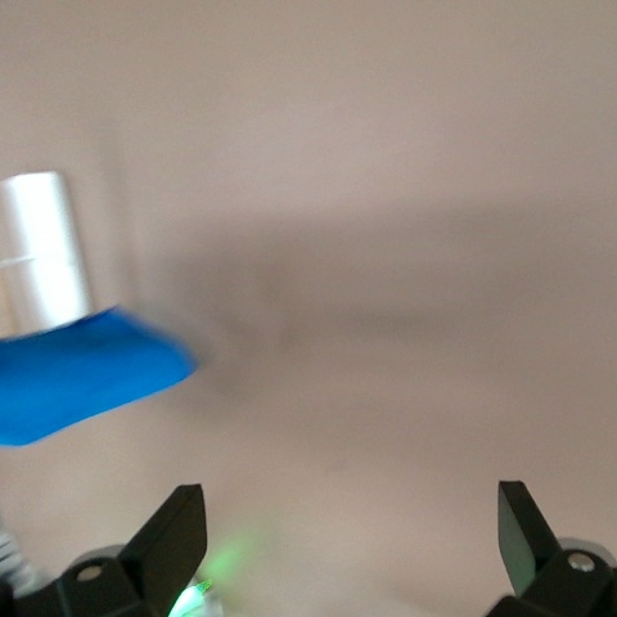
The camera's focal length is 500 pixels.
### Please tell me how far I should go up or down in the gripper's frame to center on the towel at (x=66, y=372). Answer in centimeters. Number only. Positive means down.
3.9

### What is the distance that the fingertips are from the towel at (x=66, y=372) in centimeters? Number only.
44.9

